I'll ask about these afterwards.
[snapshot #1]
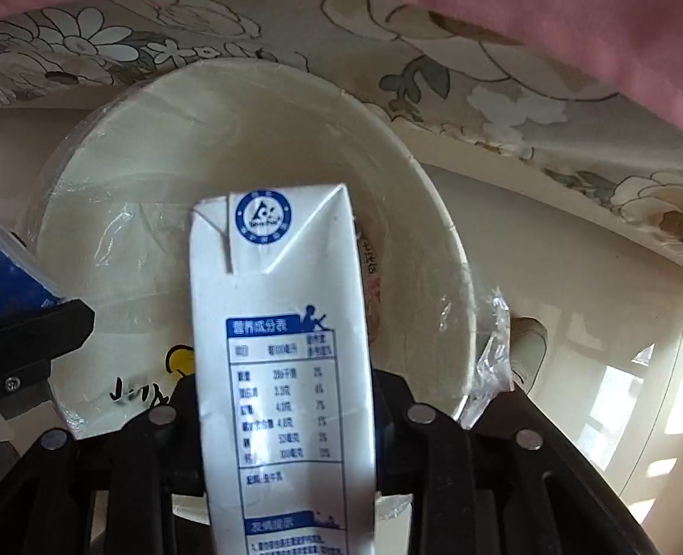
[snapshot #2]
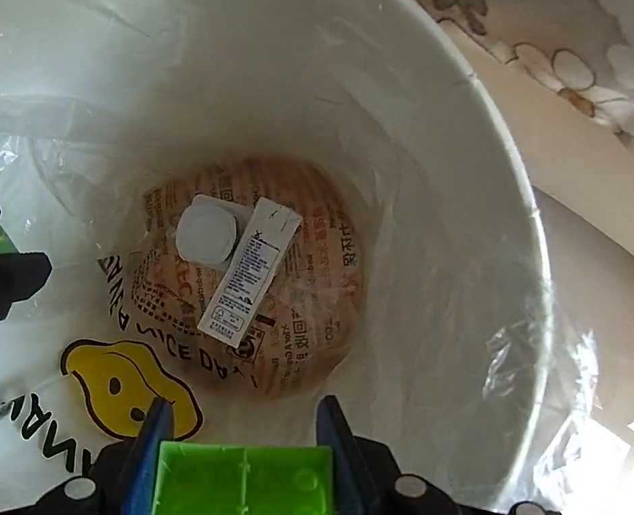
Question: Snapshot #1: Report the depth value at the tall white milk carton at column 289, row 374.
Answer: about 70 mm

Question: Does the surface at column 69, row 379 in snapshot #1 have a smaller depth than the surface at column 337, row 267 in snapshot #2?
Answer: yes

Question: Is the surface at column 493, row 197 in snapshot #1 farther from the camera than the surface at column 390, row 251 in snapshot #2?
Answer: yes

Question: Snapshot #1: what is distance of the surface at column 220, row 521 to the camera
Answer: about 60 mm

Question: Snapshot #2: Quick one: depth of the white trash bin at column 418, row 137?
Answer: about 117 mm

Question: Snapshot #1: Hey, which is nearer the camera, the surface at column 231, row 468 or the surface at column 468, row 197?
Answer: the surface at column 231, row 468

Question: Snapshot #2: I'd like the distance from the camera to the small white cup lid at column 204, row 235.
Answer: about 317 mm

